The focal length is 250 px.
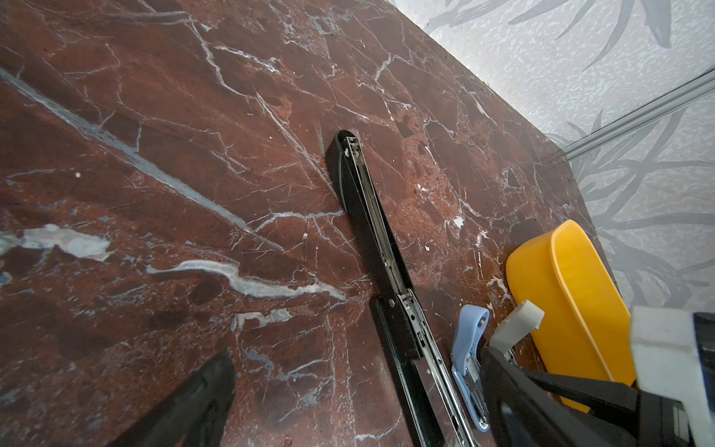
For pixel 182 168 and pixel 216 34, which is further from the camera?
pixel 216 34

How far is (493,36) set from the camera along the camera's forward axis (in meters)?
0.518

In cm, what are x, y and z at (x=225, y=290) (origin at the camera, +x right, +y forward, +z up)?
(-8.2, 15.7, -4.0)

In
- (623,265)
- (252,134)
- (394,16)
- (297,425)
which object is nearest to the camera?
(297,425)

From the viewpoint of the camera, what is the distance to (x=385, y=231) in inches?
8.38

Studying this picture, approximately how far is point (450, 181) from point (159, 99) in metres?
0.314

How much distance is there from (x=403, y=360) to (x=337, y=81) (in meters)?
0.272

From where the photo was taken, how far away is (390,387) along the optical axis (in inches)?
7.69

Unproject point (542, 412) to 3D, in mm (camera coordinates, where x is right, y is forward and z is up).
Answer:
(47, 64, -45)

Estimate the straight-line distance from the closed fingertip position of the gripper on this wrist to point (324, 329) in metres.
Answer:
0.093

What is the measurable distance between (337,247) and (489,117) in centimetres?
46.6

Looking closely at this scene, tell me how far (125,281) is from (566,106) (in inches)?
35.87

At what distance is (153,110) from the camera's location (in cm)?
17.0

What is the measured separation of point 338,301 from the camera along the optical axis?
0.641ft

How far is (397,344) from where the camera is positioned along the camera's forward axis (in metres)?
0.198

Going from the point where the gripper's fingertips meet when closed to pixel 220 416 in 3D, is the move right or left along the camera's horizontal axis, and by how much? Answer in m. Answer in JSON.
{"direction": "left", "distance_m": 0.046}

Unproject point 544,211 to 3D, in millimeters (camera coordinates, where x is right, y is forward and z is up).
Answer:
(371, 494, 19)

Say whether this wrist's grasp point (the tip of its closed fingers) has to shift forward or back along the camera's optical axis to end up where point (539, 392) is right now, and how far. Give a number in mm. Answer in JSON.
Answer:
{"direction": "back", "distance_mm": 24}

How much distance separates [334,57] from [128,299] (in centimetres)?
29.1

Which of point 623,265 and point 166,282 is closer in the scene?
point 166,282

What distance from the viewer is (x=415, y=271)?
0.251 metres

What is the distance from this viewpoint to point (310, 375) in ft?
0.545

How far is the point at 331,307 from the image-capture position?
0.626 ft

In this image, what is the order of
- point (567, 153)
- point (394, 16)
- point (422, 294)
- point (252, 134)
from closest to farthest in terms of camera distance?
point (252, 134)
point (422, 294)
point (394, 16)
point (567, 153)

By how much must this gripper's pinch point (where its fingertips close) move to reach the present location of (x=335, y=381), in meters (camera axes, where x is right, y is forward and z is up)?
(-0.014, 0.080, -0.052)

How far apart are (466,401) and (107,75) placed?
0.358m

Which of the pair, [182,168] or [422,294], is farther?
[422,294]
